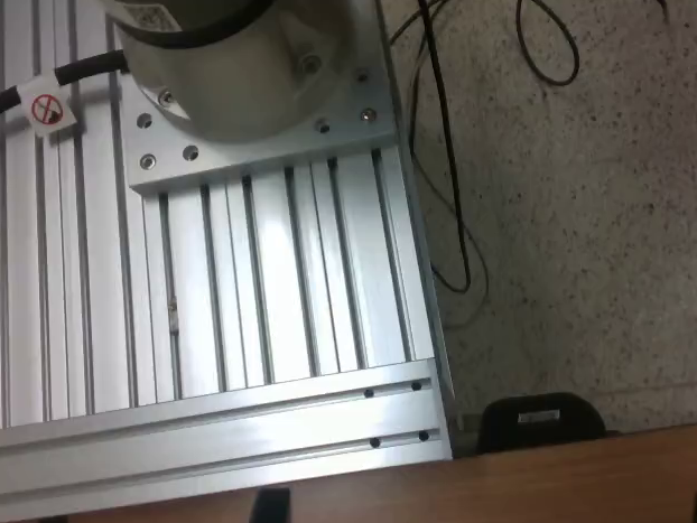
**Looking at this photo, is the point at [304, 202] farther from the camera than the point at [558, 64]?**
no

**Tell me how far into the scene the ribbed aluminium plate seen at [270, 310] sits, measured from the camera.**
44.6 centimeters

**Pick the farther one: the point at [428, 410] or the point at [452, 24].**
the point at [452, 24]

